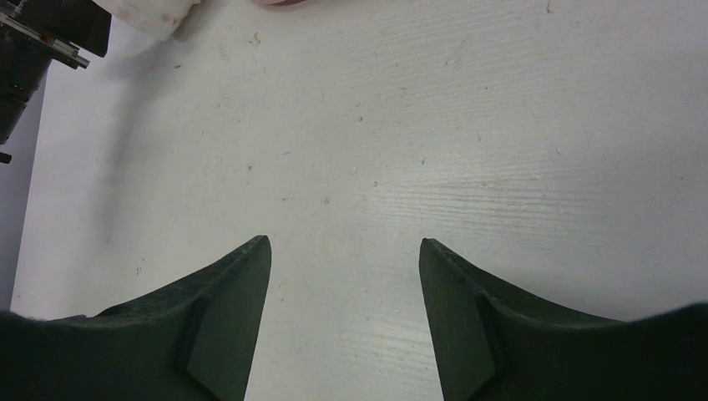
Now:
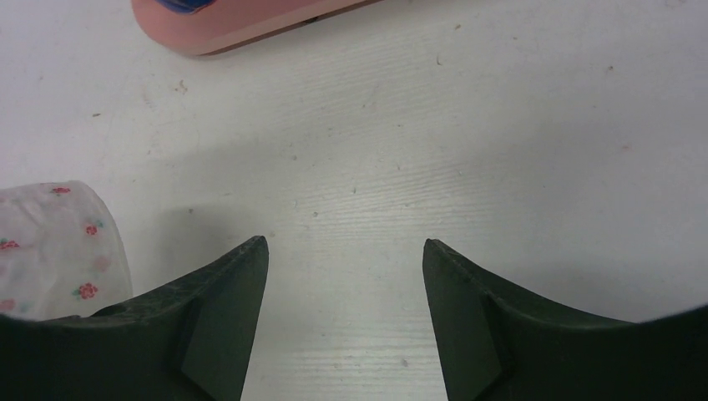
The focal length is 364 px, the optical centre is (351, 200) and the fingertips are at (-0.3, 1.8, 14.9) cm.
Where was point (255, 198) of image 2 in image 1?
[313, 160]
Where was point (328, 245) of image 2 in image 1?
[385, 220]
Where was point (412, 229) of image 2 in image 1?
[487, 213]
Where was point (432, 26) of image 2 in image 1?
out of view
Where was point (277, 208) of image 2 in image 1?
[335, 173]
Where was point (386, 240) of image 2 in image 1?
[453, 222]
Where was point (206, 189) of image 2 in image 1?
[267, 146]
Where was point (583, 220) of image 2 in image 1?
out of view
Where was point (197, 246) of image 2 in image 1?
[253, 204]
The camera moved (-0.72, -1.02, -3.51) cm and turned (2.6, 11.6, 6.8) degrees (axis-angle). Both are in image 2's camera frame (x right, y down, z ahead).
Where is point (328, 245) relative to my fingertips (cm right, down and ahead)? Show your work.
In image 1: (385, 220)
Lens distortion: small
With the camera's turn undone = (385, 220) rotated by (-2.6, -11.6, -6.8) degrees = (314, 237)
Shift in x = 314 - 328 = -14 px
Pixels from centre = 314 - 351 = -37 px
Depth = (focal length · move right - pixels from centre · move ahead) / shift = (364 · (-0.72) - (-37) · (-3.51)) / (-14) = (-262.08 - 129.87) / (-14) = -391.95 / (-14) = 28.0 cm
Right of the camera = (x - centre x) · depth / focal length = (328 - 351) · 28.0 / 364 = -1.8 cm
Down from the camera = (y - centre y) · depth / focal length = (245 - 200) · 28.0 / 364 = 3.5 cm
From the fingertips = (right, down, depth) - fingertips = (-1.8, 3.5, 28.0) - (-0.3, 1.8, 14.9) = (-1.5, 1.7, 13.1) cm
Between the fingers? no
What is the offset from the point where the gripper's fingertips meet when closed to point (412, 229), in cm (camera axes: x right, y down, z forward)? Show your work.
In image 1: (487, 213)
Lens distortion: small
With the camera's turn undone = (487, 213) rotated by (-2.6, -11.6, -6.8) degrees = (410, 217)
Shift in y = 217 - 229 = -12 px
Pixels from centre = 217 - 200 = 17 px
Depth = (focal length · move down - pixels from centre · move ahead) / shift = (364 · (-1.02) - 17 · (-3.51)) / (-12) = (-371.28 - (-59.67)) / (-12) = -311.61 / (-12) = 26.0 cm
Right of the camera = (x - centre x) · depth / focal length = (412 - 351) · 26.0 / 364 = 4.4 cm
Down from the camera = (y - centre y) · depth / focal length = (229 - 200) · 26.0 / 364 = 2.1 cm
From the fingertips = (right, down, depth) - fingertips = (4.4, 2.1, 26.0) - (-0.3, 1.8, 14.9) = (4.7, 0.3, 11.1) cm
Between the fingers? no
